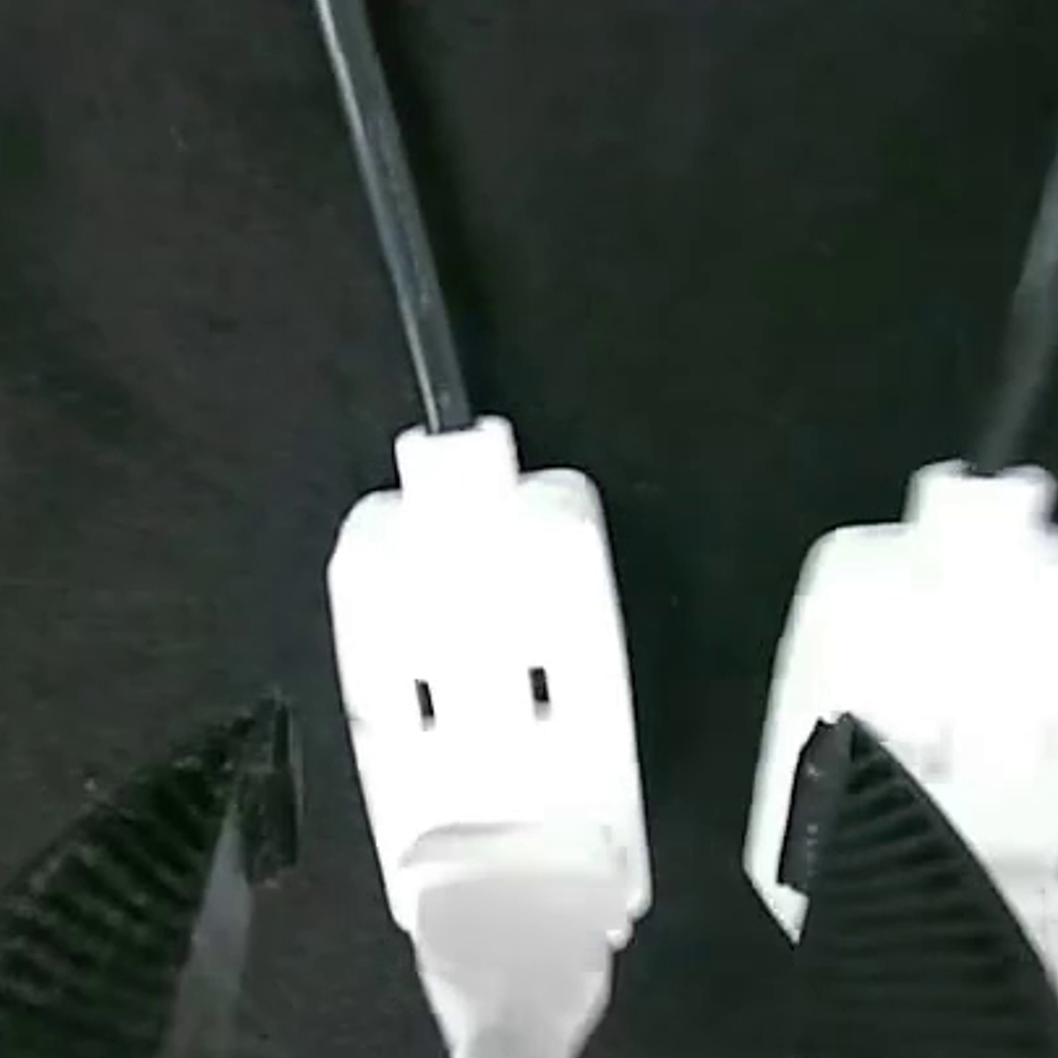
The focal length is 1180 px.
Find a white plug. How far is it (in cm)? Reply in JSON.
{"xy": [474, 576], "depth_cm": 11.6}
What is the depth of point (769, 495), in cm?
12.6
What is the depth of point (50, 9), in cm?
10.9
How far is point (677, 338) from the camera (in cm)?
12.0
